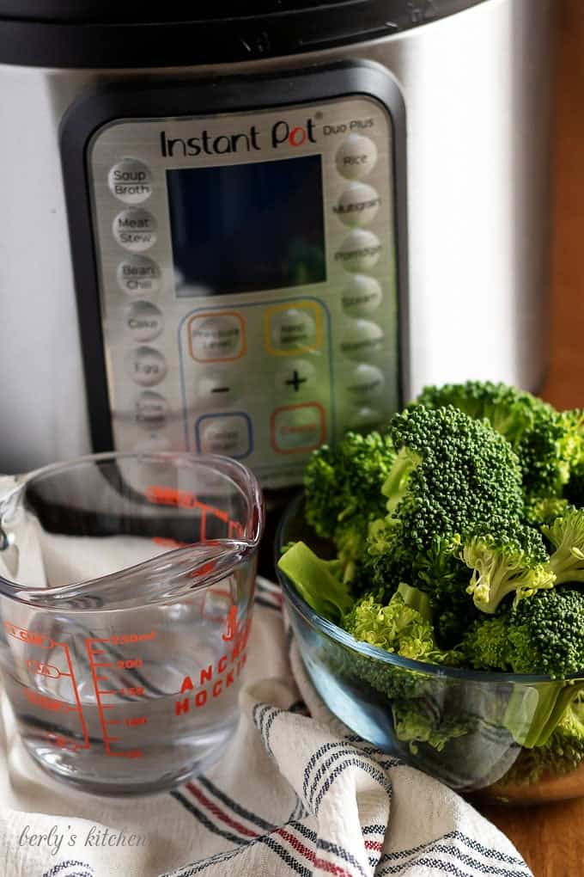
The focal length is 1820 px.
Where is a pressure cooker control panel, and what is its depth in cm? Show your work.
Location: (248, 279)
Endpoints: (256, 111), (264, 484)
Apparent span = sqrt((264 - 256)^2 + (484 - 111)^2) = 373 px
Physical span ≈ 15.6 cm
Distance = focal length * physical span / apparent span = 1820 * 15.6 / 373 = 76.1 cm
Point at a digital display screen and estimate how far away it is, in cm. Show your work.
Location: (247, 227)
Endpoints: (173, 239), (322, 213)
Apparent span = sqrt((322 - 173)^2 + (239 - 213)^2) = 151 px
Physical span ≈ 6.2 cm
Distance = focal length * physical span / apparent span = 1820 * 6.2 / 151 = 74.7 cm
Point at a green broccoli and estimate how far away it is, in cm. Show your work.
Location: (441, 499)
Endpoints: (412, 584), (470, 418)
Apparent span = sqrt((470 - 412)^2 + (584 - 418)^2) = 176 px
Physical span ≈ 6.8 cm
Distance = focal length * physical span / apparent span = 1820 * 6.8 / 176 = 70.3 cm
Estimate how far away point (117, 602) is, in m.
0.704
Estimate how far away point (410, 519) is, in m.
0.697
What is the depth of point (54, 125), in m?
0.726
